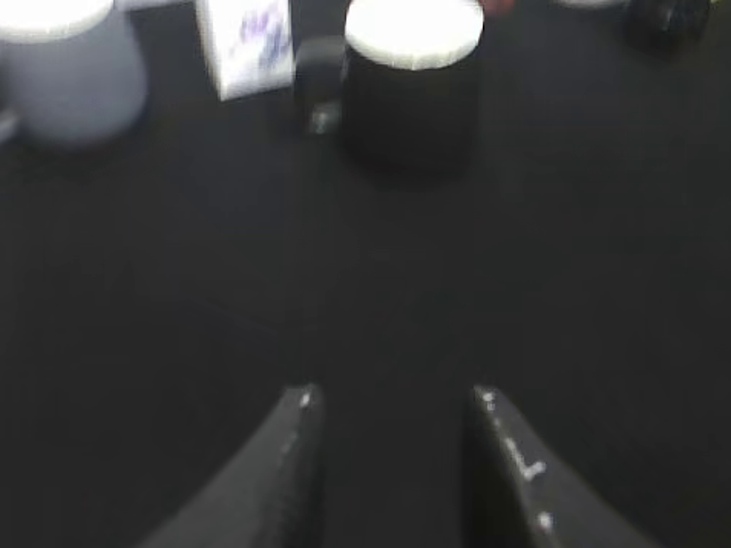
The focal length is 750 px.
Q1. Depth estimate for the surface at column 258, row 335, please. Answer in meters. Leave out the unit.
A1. 0.378

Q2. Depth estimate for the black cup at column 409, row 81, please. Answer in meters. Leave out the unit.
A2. 0.412

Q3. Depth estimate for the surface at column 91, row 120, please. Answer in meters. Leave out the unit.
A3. 0.462

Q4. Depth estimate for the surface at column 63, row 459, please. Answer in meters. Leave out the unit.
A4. 0.332

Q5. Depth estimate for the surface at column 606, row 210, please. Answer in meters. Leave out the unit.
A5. 0.444

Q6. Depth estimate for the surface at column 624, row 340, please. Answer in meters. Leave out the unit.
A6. 0.378

